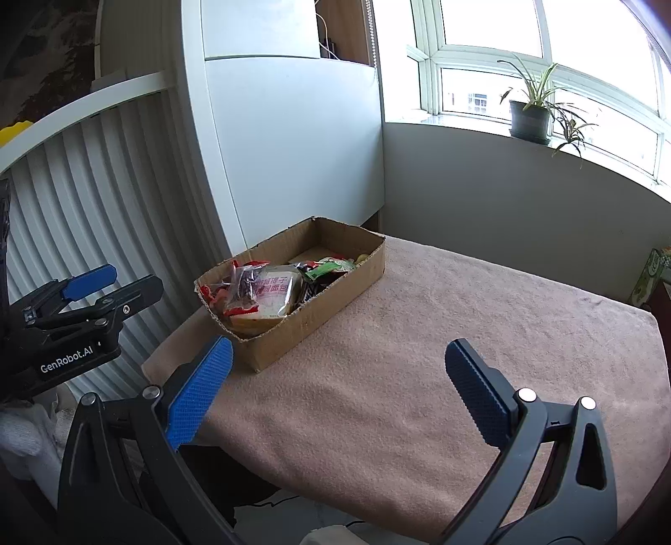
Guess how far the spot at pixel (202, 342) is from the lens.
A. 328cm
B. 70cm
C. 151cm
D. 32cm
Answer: D
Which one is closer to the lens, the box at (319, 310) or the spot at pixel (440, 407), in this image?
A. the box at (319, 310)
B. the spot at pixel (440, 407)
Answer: B
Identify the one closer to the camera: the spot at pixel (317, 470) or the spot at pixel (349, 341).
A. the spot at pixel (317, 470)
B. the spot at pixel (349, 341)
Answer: A
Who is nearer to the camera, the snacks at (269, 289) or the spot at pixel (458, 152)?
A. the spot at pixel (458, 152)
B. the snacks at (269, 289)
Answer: B
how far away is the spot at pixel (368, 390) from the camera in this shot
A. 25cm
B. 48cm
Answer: A
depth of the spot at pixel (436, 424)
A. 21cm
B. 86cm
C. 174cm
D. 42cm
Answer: A
